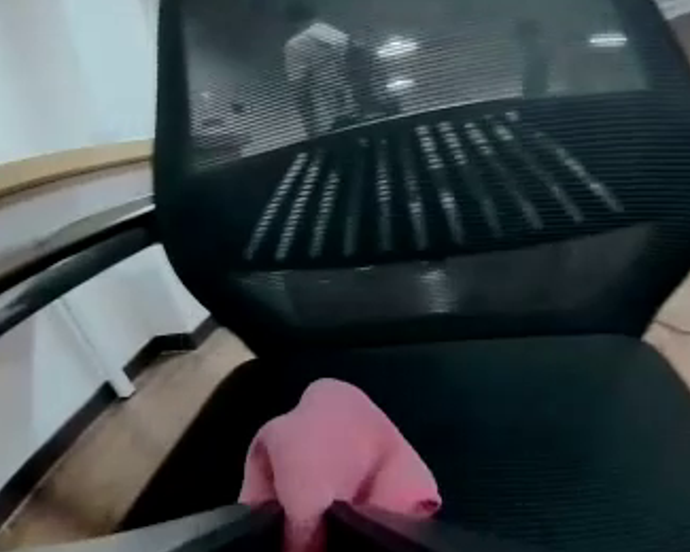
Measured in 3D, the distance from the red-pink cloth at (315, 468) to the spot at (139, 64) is 1905mm.
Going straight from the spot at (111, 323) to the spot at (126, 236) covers 1293mm.
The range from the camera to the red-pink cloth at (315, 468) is 98mm.
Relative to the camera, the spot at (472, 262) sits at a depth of 277mm.
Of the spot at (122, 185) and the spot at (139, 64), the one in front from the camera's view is the spot at (122, 185).
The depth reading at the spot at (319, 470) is 98mm.
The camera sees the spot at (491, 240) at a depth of 264mm.
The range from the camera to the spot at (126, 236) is 264mm.
